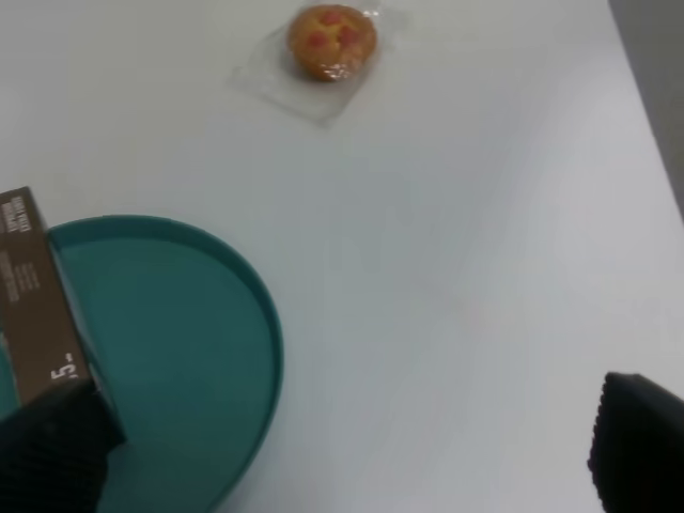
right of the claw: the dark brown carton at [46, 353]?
No.

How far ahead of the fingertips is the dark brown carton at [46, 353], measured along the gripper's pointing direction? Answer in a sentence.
For the fingertips to be even with the dark brown carton at [46, 353], the arm must advance 7.4 in.

